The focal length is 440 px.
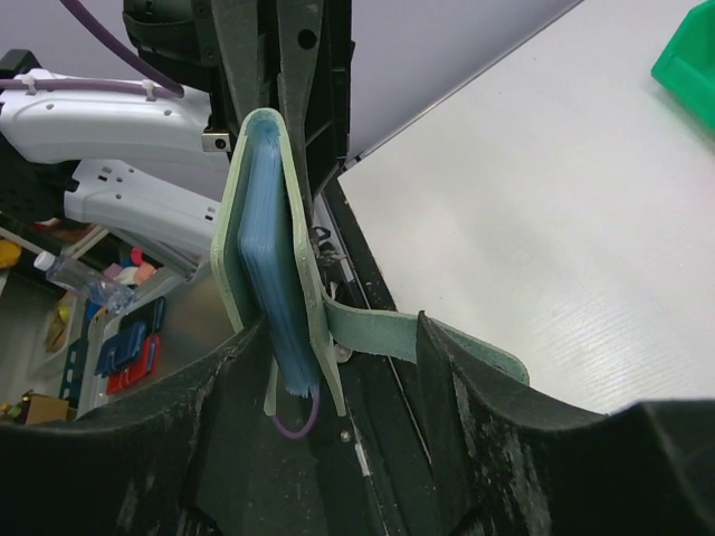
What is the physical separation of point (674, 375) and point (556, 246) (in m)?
0.17

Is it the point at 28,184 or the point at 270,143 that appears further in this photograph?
the point at 28,184

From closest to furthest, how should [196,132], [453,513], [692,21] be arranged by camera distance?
[453,513], [196,132], [692,21]

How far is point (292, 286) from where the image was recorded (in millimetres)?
135

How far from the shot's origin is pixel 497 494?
0.06 m

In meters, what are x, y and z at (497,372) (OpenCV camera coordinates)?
(0.030, 0.022, 0.096)

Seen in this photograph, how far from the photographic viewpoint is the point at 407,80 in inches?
28.35

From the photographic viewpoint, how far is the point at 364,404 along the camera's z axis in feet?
1.62

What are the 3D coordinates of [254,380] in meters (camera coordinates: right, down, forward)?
(-0.030, 0.031, 0.123)

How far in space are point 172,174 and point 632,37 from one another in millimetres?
699

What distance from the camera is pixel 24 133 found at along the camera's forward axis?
1.116 ft

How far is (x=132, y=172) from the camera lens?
44.0 cm

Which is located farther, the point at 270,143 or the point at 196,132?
the point at 196,132

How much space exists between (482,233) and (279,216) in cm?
43.2

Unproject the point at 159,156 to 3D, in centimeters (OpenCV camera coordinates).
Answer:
(-16.5, -9.3, 35.8)

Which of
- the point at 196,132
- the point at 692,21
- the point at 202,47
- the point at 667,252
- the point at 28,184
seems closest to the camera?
the point at 202,47

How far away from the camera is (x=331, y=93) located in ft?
0.69

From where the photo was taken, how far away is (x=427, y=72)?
718 millimetres

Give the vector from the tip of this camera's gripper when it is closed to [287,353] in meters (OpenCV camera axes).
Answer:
(-0.018, 0.008, -0.002)

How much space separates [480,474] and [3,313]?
3041 mm

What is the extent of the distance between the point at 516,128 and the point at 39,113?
524 millimetres

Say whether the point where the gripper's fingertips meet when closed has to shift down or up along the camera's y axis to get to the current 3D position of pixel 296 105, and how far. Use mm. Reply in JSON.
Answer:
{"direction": "up", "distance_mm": 88}

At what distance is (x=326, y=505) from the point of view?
457 millimetres

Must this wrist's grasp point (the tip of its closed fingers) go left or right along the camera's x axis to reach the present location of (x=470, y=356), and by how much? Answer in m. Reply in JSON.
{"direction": "right", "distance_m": 0.033}

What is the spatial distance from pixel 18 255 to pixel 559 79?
2494mm

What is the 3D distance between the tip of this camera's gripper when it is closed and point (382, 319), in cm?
1.4

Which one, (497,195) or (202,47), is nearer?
(202,47)
